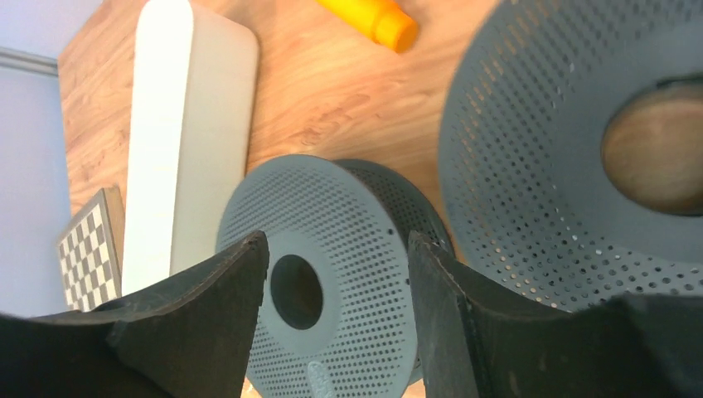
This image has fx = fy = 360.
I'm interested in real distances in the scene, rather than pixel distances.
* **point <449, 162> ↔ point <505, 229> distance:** 1.7 inches
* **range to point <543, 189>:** 6.4 inches
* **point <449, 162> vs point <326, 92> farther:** point <326, 92>
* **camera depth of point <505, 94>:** 6.7 inches
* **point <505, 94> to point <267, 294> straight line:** 8.4 inches
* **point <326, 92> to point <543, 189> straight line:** 8.3 inches
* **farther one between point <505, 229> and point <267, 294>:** point <267, 294>
